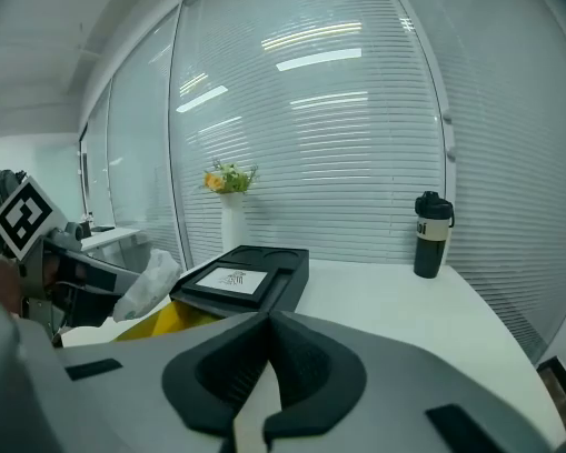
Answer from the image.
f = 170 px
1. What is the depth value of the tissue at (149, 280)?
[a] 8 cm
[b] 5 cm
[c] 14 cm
c
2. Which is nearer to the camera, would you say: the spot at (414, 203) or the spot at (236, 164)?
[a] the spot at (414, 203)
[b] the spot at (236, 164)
a
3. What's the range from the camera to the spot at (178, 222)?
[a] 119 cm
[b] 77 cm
b
